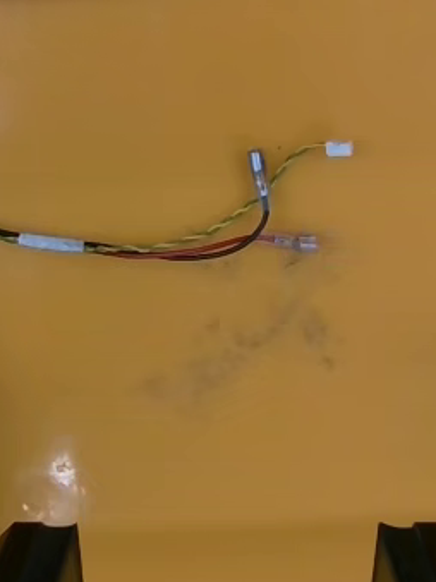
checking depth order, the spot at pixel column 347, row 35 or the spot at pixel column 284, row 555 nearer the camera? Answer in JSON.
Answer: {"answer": "spot at pixel column 347, row 35"}
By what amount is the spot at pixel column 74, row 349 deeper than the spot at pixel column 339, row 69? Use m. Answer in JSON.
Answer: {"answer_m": 0.042}
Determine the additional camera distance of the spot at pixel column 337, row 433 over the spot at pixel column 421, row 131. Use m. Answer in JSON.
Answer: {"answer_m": 0.044}
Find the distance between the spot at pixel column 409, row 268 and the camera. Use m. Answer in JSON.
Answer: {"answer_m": 0.247}
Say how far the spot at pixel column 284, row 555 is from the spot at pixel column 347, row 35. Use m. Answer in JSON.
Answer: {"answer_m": 0.210}
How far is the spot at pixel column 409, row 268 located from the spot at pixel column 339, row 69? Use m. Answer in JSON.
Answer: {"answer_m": 0.077}
